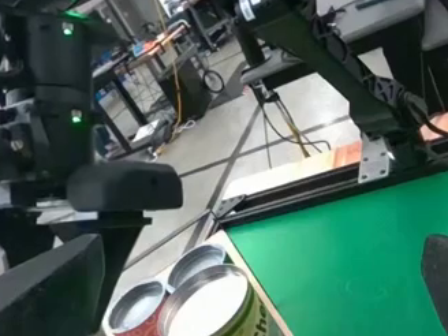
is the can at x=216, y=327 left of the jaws yes
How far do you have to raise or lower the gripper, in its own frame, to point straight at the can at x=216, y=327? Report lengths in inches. down 4.6 in
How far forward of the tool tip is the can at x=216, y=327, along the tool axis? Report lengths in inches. 4.6 in
